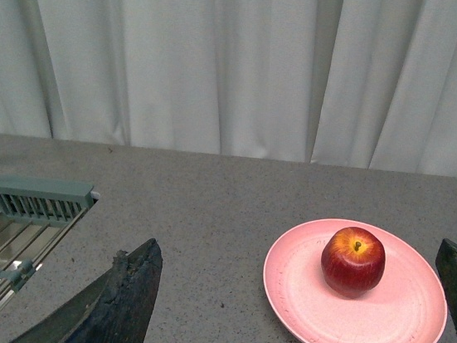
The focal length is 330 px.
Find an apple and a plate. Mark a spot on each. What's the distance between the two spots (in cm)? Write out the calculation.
Apple: at (352, 258), depth ~ 39.2 cm
Plate: at (387, 327), depth ~ 39.3 cm
Offset across the image ~ 9.3 cm
Depth offset = 39.3 - 39.2 = 0.1 cm
Distance = sqrt(offset across the image**2 + depth offset**2) = sqrt(9.3**2 + 0.1**2) = 9.3 cm
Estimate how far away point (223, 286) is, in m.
0.439
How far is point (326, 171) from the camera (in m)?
0.704
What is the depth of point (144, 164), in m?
0.696
